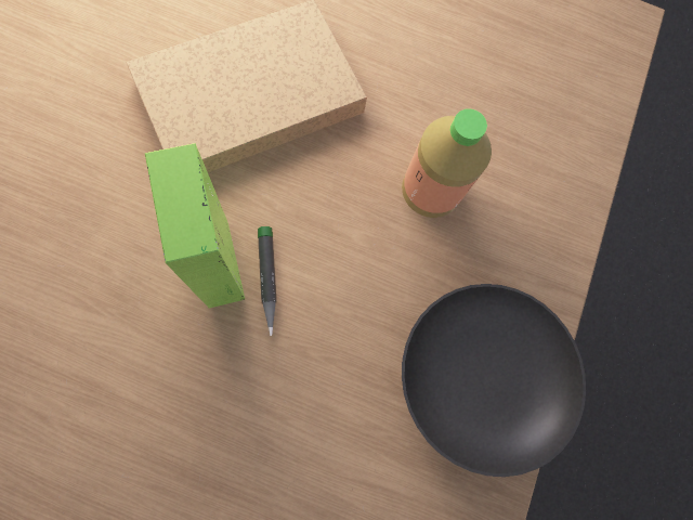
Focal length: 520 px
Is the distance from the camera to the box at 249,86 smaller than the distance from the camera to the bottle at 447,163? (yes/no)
No.
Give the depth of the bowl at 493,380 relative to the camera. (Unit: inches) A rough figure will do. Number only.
21
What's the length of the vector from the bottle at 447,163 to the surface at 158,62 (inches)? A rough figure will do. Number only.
14
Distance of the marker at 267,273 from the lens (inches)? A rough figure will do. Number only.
21
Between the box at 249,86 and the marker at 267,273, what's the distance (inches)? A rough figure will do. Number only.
8
